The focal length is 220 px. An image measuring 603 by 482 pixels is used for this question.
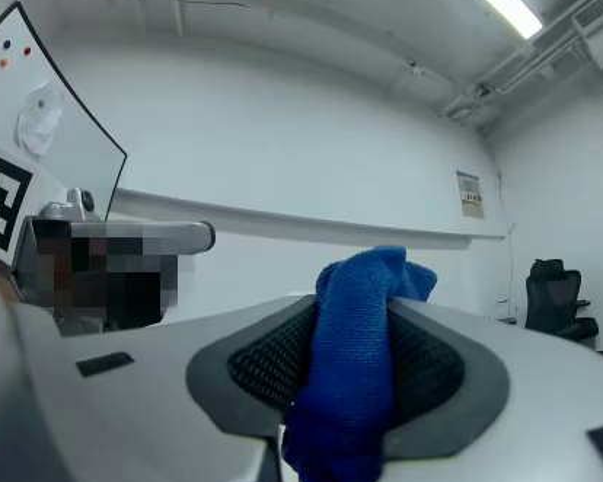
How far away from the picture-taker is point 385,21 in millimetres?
1240

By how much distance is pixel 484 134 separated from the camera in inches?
82.55

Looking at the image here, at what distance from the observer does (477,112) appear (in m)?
1.813

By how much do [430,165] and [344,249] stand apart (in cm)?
123.5

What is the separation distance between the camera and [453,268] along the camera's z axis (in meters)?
1.918

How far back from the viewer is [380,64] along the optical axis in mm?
1587

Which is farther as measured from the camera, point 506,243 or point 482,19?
point 506,243

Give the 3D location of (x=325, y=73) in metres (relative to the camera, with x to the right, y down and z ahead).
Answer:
(0.164, -1.590, 1.715)

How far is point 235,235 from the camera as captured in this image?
157.8 cm

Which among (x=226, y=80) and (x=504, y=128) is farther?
(x=504, y=128)

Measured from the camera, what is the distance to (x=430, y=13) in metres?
1.029

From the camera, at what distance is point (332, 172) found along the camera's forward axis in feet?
5.288

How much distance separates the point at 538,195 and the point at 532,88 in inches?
53.59

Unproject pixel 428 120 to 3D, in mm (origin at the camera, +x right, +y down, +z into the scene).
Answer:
(1399, -1330, 1919)

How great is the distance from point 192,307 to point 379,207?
152.9cm

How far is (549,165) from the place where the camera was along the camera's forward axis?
1336 millimetres

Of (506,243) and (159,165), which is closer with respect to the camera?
(159,165)

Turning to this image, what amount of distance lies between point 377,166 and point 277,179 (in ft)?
2.822

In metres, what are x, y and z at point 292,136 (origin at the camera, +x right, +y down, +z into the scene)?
(-0.097, -0.796, 1.578)

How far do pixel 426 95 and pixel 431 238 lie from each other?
1.641 m

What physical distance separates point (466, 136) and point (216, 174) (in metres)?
2.843
